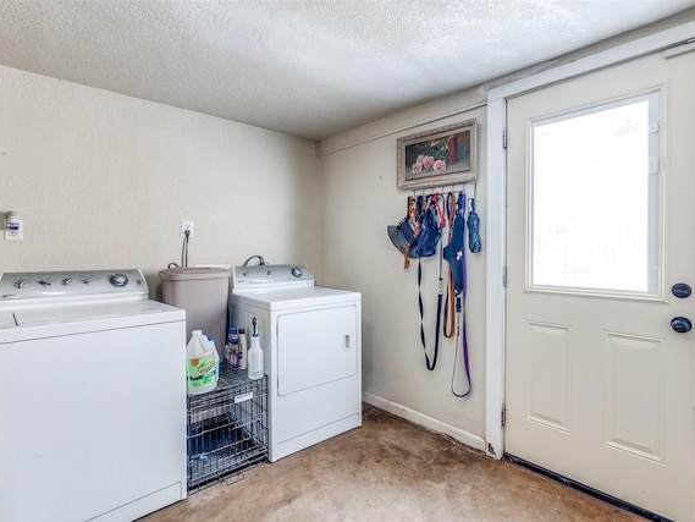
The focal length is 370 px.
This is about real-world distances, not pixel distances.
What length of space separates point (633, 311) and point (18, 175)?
3.12 m

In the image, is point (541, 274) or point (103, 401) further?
point (541, 274)

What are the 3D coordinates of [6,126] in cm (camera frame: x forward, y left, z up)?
(193, 178, 70)

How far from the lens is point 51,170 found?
2.06 metres

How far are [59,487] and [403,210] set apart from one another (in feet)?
7.47

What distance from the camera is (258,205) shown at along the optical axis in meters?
2.90

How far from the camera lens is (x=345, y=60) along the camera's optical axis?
1888 millimetres

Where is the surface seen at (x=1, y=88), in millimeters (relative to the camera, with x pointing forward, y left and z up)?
(1911, 1792, 893)

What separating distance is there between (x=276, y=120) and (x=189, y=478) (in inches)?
91.3

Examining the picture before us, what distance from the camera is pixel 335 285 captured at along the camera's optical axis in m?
3.19

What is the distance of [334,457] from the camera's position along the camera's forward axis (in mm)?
2115

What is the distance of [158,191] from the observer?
95.1 inches

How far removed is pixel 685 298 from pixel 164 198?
2.81m

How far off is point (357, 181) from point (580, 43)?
64.0 inches

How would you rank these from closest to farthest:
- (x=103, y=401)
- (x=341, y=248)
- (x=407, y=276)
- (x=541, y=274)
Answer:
(x=103, y=401) < (x=541, y=274) < (x=407, y=276) < (x=341, y=248)

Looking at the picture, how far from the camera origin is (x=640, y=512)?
5.37 feet

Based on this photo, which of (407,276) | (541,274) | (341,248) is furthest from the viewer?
(341,248)

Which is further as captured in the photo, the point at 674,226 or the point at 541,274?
the point at 541,274

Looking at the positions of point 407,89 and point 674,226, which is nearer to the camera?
point 674,226

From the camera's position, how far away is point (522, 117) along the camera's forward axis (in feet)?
6.57

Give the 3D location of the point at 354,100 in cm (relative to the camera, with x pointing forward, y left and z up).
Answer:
(240, -5, 104)

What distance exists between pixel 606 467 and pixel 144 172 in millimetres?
3002

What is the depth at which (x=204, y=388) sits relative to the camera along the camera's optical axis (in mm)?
1856
